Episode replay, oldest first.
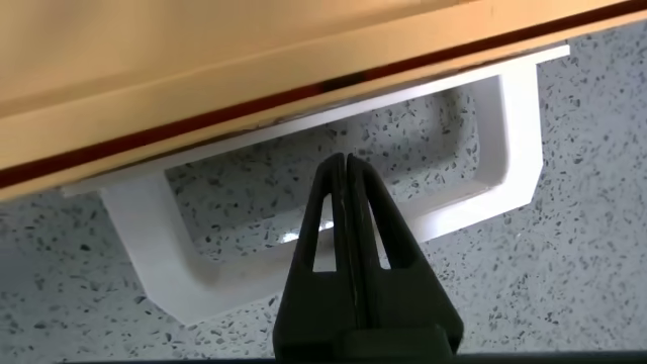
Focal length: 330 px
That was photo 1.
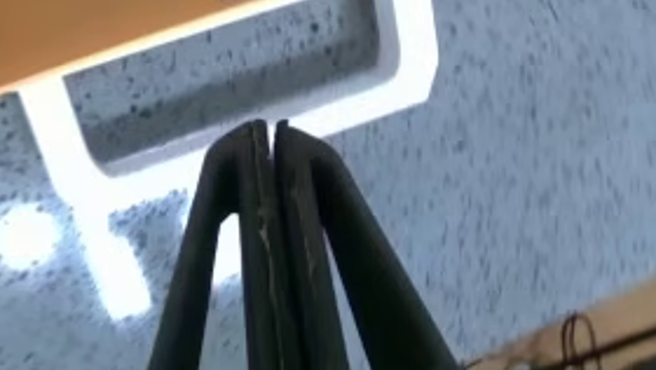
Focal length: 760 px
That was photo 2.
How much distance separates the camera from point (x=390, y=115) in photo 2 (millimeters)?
around 325 millimeters
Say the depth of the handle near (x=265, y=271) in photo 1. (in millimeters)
around 108 millimeters
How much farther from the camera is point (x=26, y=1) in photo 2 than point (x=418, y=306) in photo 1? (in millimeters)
176 millimeters
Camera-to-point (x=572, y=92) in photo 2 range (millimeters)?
around 362 millimeters
